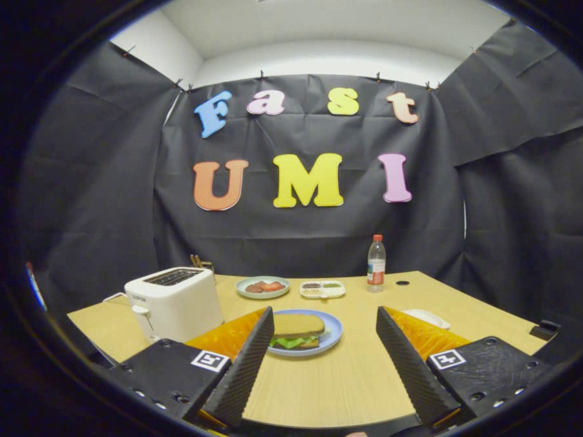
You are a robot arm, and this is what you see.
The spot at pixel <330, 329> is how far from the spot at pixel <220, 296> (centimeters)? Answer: 43.9 cm.
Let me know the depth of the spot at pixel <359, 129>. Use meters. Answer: 1.035 m.
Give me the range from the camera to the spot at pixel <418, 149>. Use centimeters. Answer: 95.1 cm.
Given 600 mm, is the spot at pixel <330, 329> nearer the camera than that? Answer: Yes.
